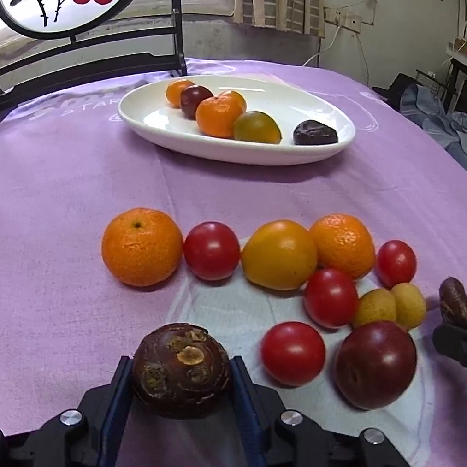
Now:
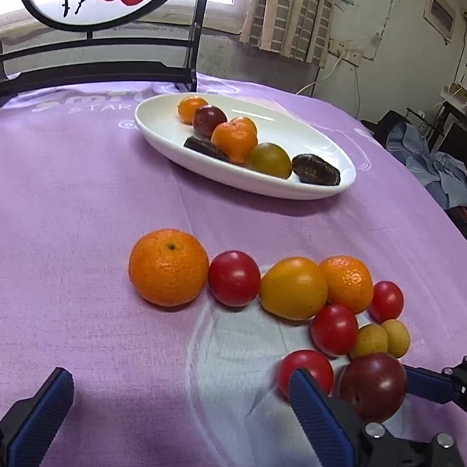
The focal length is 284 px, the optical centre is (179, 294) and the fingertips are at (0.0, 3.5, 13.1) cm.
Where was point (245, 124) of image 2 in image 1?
[229, 97]
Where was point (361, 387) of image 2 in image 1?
[358, 363]
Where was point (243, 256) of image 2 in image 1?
[219, 226]
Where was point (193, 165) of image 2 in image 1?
[176, 145]
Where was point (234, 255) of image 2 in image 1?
[210, 226]
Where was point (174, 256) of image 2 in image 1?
[138, 233]
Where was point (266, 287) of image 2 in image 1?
[247, 257]
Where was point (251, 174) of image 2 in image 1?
[236, 144]
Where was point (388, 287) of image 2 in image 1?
[397, 247]
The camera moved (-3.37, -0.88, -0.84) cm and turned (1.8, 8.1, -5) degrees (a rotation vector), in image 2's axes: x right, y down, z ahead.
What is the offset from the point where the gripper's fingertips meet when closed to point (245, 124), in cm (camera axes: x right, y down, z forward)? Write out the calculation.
Match in image 1: (229, 97)
Lens distortion: large, but it has little effect on this depth
Without the rotation = (229, 97) rotated by (-1.8, -8.1, 5) degrees = (204, 117)
Disparity in x = 204 − 245 = -41 px
Pixels from centre = 204 − 179 = 25 px
Depth = (focal length × move right − pixels from centre × move ahead) / disparity = (284 × (-3.37) − 25 × (-0.84)) / (-41) = (-957.08 − (-21)) / (-41) = -936.08 / (-41) = 22.8 cm
Right of the camera ≈ 6.1 cm
Down from the camera ≈ -16.1 cm
Offset = (right, down, depth) − fingertips = (6.1, -16.1, 22.8) − (0.0, 3.5, 13.1) = (6.1, -19.6, 9.7) cm
Between the fingers? no
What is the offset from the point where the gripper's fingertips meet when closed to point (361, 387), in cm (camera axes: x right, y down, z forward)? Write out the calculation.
Match in image 1: (358, 363)
Lens distortion: too large to triangulate
Depth by eye ≈ 11.2 cm
Right of the camera ≈ 8.8 cm
Down from the camera ≈ 4.5 cm
Offset = (right, down, depth) − fingertips = (8.8, 4.5, 11.2) − (0.0, 3.5, 13.1) = (8.8, 1.0, -1.9) cm
Between the fingers? no
